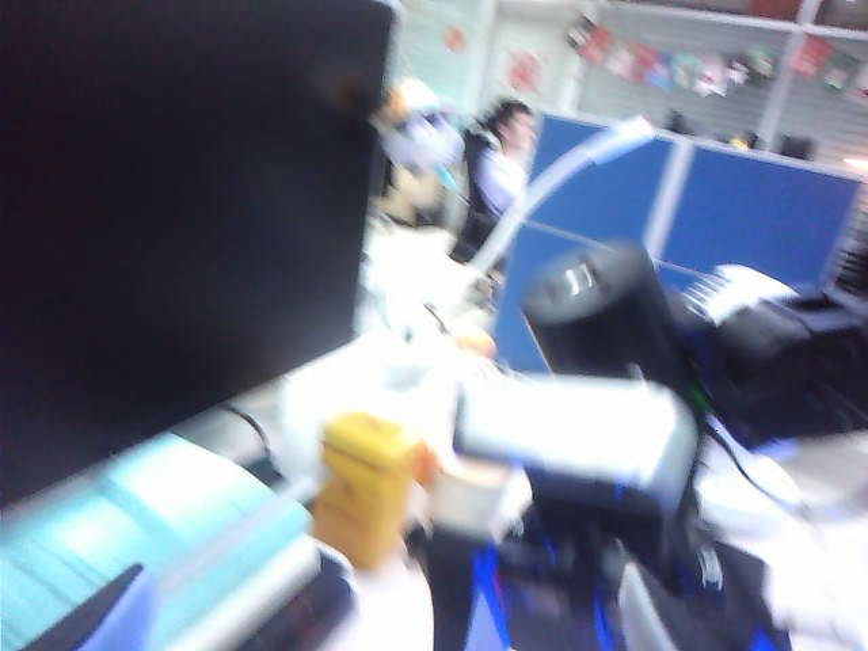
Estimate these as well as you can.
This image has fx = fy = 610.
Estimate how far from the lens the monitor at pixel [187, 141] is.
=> The z-distance from the camera to the monitor at pixel [187, 141] is 37.2 cm.
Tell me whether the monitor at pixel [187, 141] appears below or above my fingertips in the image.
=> The monitor at pixel [187, 141] appears above the fingertips in the image.
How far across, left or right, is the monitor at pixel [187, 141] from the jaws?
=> The arm's lateral step to align the jaws with the monitor at pixel [187, 141] is 14.9 cm left.
